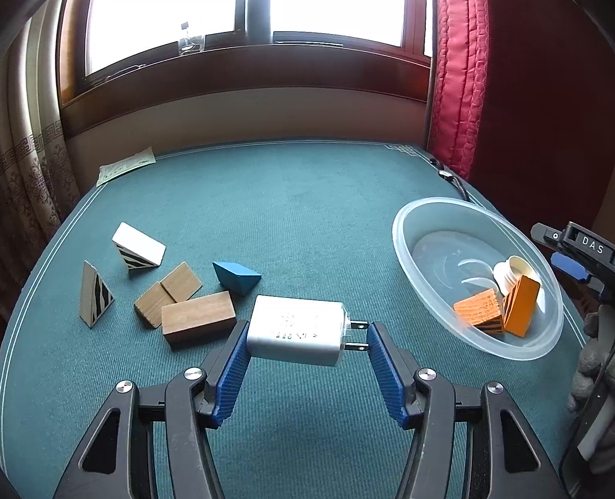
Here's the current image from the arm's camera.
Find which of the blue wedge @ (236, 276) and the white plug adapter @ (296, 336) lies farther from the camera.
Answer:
My answer is the blue wedge.
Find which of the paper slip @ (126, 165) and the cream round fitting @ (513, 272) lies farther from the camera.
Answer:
My answer is the paper slip.
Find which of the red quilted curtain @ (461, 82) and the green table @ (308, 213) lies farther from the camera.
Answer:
My answer is the red quilted curtain.
